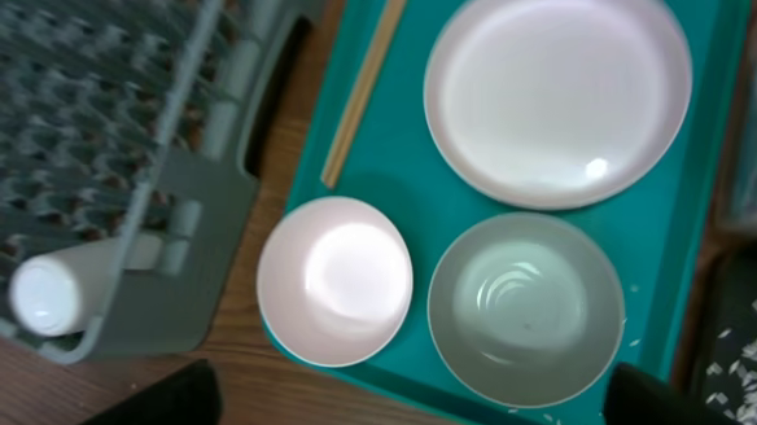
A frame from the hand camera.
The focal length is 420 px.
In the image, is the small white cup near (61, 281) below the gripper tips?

no

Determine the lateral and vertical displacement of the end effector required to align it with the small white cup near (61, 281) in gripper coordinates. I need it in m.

0.240 to the left; 0.079 down

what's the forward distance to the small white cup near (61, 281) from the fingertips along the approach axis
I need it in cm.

17.0

